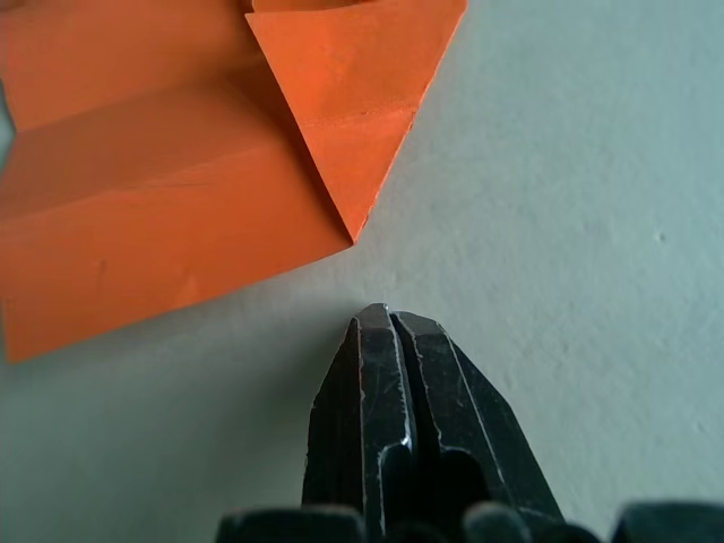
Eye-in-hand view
The distance from the camera to point (x=438, y=188) comes out to 11.8 cm.
The distance from the camera to point (x=500, y=66) comes out to 12.8 cm.
The distance from the camera to point (x=529, y=223) comes out to 11.4 cm.
The distance from the camera to point (x=265, y=304) comes out to 11.0 cm.
The distance from the camera to point (x=532, y=78) comes out to 12.6 cm.
